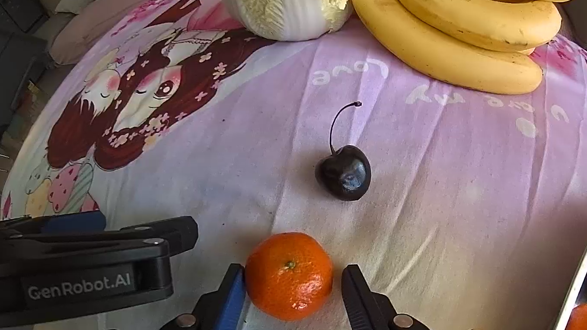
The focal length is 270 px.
the tangerine at (x=289, y=273) est. width (inches): 1.5
camera depth of the dark cherry at (x=342, y=173) (inches): 5.0
farther target (the tangerine at (x=289, y=273), the cartoon-print cloth): cartoon-print cloth
